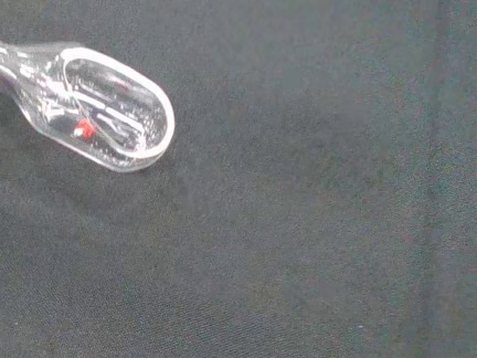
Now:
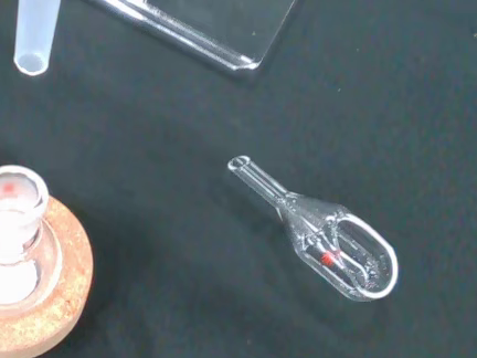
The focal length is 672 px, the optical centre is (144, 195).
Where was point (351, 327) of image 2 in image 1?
[131, 210]
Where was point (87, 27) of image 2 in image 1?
out of view
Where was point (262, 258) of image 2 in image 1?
out of view
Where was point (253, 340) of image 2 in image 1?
out of view
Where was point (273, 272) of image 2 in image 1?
[7, 161]
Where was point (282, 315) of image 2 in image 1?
[26, 215]
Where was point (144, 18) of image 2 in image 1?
out of view
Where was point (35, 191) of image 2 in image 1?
out of view
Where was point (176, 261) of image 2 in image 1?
out of view
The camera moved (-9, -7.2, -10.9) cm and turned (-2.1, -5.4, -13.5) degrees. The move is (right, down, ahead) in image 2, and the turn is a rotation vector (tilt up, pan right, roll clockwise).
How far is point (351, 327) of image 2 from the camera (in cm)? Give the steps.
Same point in image 1: (131, 210)
Lens distortion: small
Without the rotation = (131, 210) rotated by (2.1, 5.4, 13.5) degrees = (194, 190)
Shift in x = 194 − 351 = -157 px
Pixels from centre = 194 − 144 = 50 px
Depth = (focal length × move right − pixels from centre × move ahead) ÷ shift = (672 × (-9) − 50 × (-10.9)) ÷ (-157) = (-6048 − (-545)) ÷ (-157) = -5503 ÷ (-157) = 35.1 cm
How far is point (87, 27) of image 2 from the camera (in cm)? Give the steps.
Same point in image 1: out of view, so can't triangulate
Estimated depth ≈ 40.6 cm
